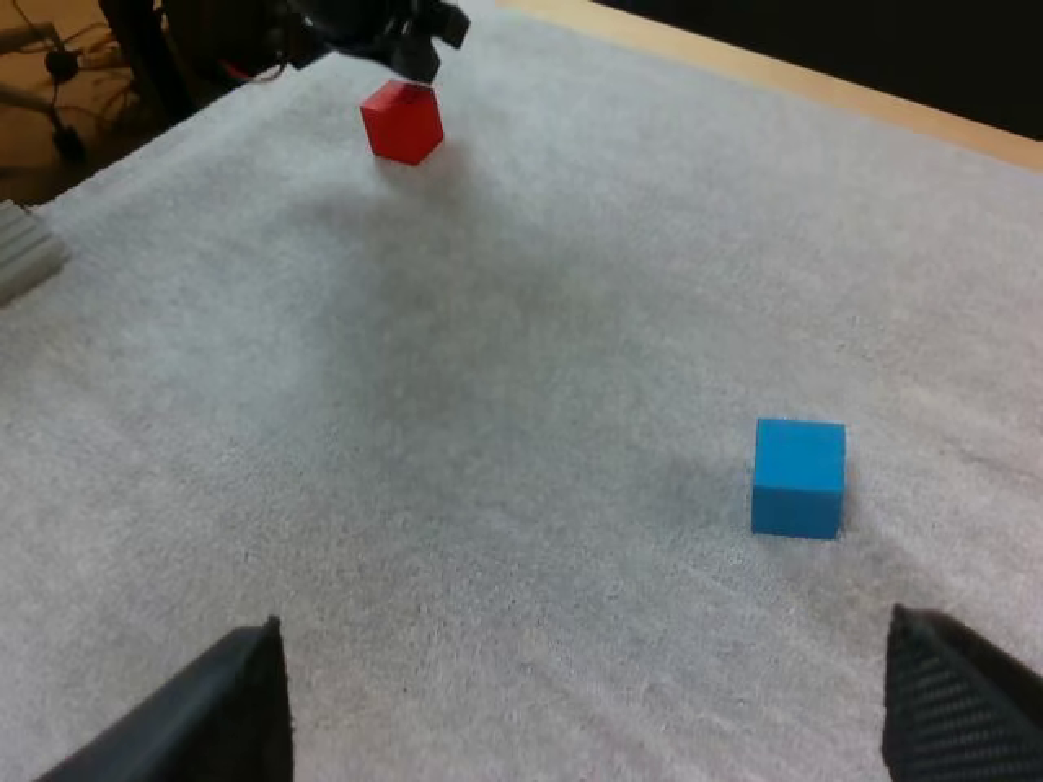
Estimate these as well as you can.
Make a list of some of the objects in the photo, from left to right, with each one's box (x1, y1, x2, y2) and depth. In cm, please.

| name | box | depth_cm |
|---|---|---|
| gray plastic object | [0, 200, 68, 306] | 67.4 |
| red cube | [360, 80, 443, 166] | 68.6 |
| blue cube | [751, 419, 846, 539] | 45.6 |

